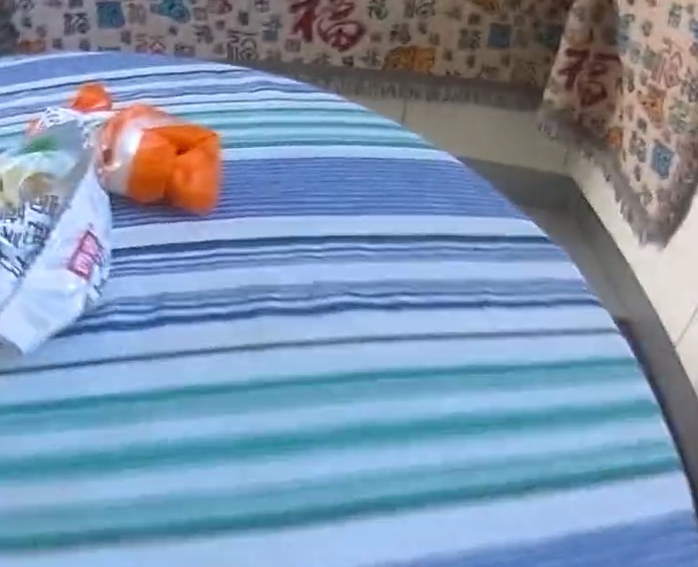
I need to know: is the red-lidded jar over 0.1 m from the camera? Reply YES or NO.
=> Red-lidded jar not visible.
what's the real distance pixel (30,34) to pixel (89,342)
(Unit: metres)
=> 0.931
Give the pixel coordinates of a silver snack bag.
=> (25,243)
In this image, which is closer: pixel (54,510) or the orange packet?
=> pixel (54,510)
